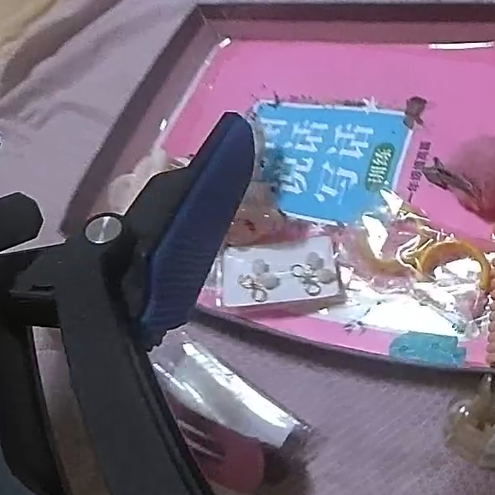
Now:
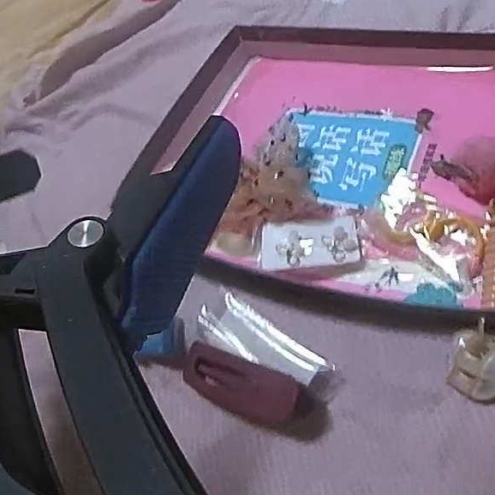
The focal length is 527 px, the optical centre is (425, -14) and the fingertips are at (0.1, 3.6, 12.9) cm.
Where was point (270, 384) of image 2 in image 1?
[235, 445]
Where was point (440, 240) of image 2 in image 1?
[435, 270]
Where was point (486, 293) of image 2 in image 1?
[494, 339]
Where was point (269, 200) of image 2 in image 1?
[237, 216]
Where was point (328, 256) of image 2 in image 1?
[300, 289]
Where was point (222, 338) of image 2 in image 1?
[180, 388]
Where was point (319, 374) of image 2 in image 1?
[294, 433]
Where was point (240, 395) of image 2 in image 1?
[203, 456]
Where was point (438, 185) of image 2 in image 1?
[432, 197]
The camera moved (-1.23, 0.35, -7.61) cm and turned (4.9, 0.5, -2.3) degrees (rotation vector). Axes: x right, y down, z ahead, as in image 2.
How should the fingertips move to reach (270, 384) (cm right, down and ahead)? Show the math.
Match in image 1: (235, 445)
Lens distortion: too large to triangulate
Depth by eye ~ 20.9 cm
Right of the camera ~ -8.2 cm
Down from the camera ~ 20.9 cm
Offset = (right, down, depth) - fingertips = (-8.2, 20.9, 20.9) - (0.1, 3.6, 12.9) = (-8.3, 17.3, 8.0) cm
Between the fingers? no
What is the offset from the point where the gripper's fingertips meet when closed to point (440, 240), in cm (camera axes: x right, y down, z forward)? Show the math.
Match in image 1: (435, 270)
Lens distortion: noticeable, but triangulation still works here
Without the rotation = (435, 270) rotated by (-4.9, -0.5, 2.3) degrees = (418, 331)
Shift in y = 331 - 240 = 91 px
Pixels from centre = 331 - (-14) = 345 px
Depth = (focal length * move down - pixels from centre * move ahead) / shift = (527 * 0.35 - 345 * (-7.61)) / 91 = (184.45 - (-2625.45)) / 91 = 2809.9 / 91 = 30.9 cm
Right of the camera ~ 1.0 cm
Down from the camera ~ 16.2 cm
Offset = (right, down, depth) - fingertips = (1.0, 16.2, 30.9) - (0.1, 3.6, 12.9) = (0.9, 12.6, 18.0) cm
Between the fingers? no
